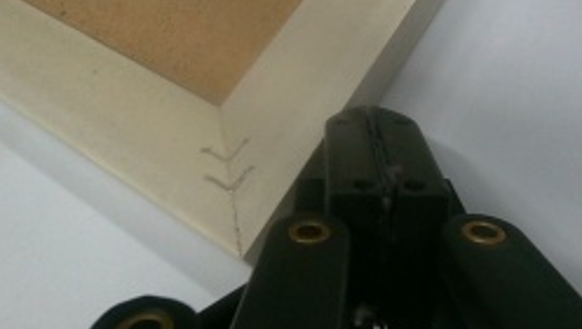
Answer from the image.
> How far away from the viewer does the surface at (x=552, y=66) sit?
11.8cm
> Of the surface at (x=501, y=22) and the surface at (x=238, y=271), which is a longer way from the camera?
the surface at (x=501, y=22)
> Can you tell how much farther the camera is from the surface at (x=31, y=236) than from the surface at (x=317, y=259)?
5.8cm
